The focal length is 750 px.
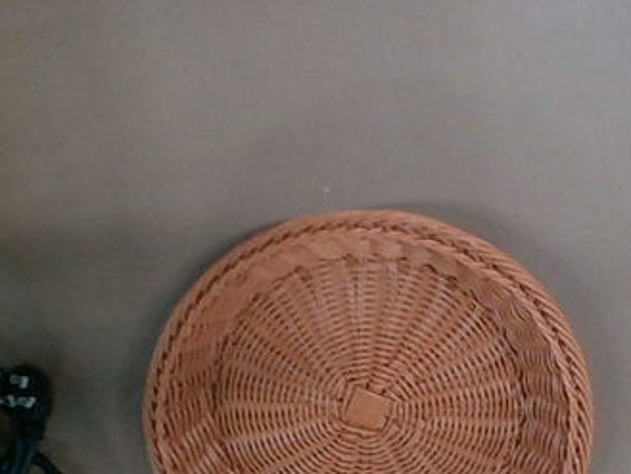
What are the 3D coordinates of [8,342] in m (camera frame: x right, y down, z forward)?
(-0.222, 0.077, 0.547)

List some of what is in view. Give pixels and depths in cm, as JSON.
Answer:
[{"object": "basket", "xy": [369, 411], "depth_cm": 51.6}]

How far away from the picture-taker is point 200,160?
1.661 ft

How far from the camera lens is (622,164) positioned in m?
0.481

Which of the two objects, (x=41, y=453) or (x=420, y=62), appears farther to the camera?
(x=41, y=453)

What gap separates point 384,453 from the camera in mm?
523

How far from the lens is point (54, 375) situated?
0.549 m

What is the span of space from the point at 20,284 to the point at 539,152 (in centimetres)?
37.1

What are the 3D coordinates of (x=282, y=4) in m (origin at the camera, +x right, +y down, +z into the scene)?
(-0.020, -0.147, 0.481)

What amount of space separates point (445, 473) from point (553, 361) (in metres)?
0.124

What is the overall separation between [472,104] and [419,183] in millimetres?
61

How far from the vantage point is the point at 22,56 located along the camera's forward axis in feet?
1.652

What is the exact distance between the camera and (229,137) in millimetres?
501

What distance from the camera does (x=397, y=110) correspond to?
0.487 metres

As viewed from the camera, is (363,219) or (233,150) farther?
(233,150)

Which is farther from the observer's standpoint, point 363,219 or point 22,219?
point 22,219

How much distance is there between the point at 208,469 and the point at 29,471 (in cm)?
14.8

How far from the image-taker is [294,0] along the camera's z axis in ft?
1.574
